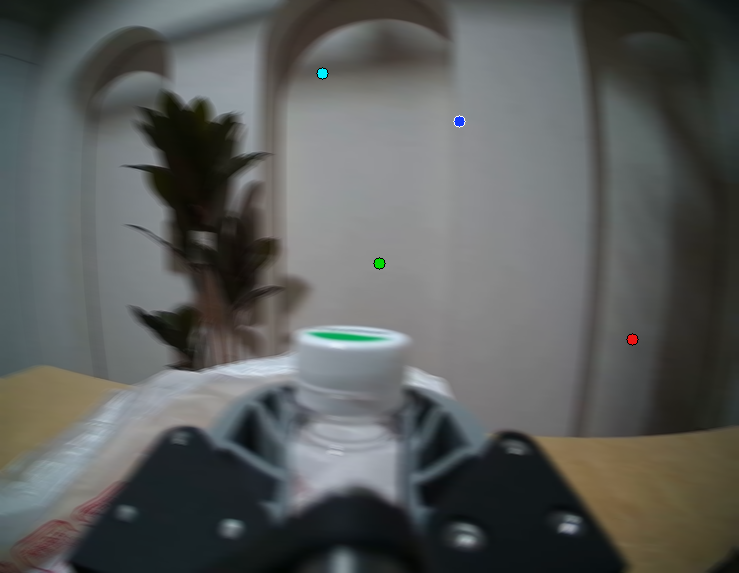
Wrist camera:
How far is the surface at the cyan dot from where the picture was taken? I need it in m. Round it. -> 1.4 metres
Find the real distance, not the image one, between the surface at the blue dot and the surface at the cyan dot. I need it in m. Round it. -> 0.7 metres
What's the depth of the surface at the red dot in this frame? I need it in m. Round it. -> 1.3 metres
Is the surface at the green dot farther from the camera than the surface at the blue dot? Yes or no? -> yes
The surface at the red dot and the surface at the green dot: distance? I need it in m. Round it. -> 1.2 metres
